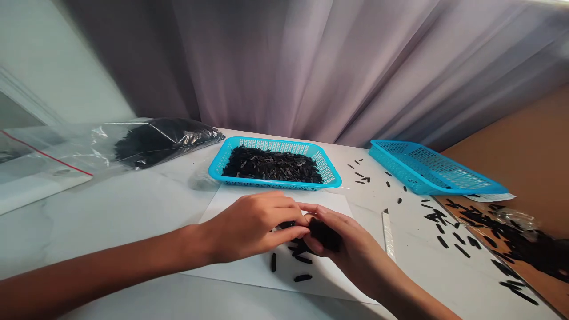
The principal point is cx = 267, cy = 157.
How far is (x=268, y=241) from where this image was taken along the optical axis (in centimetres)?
15.0

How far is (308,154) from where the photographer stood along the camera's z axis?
43.6cm

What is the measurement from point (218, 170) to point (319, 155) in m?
0.277

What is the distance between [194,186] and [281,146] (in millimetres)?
271

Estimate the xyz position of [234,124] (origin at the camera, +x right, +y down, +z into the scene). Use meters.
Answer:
(-0.146, -0.191, 0.606)

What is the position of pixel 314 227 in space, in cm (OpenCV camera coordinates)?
(6.7, 13.3, 19.8)

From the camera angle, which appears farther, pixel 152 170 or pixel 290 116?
pixel 290 116

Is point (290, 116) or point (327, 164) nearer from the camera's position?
point (327, 164)

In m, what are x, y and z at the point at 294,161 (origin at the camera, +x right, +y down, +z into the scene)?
(0.074, 0.015, 0.383)

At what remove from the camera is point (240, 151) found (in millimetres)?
398

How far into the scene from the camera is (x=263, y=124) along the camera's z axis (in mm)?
552

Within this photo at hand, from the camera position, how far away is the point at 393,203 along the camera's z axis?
33.6 cm

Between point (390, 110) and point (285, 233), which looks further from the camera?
point (390, 110)

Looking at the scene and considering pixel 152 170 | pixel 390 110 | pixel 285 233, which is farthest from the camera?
pixel 390 110

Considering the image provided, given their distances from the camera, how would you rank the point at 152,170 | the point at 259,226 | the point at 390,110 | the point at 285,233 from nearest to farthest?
the point at 259,226
the point at 285,233
the point at 152,170
the point at 390,110

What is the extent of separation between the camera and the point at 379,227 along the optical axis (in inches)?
10.87

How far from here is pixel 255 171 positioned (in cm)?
30.7

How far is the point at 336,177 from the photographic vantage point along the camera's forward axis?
310mm

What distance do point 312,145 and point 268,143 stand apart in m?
0.137

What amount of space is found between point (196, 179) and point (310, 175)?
0.275 metres

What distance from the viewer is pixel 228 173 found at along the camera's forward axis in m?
0.311

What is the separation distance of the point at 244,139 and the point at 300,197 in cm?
26.1

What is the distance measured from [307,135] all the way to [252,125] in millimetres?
237
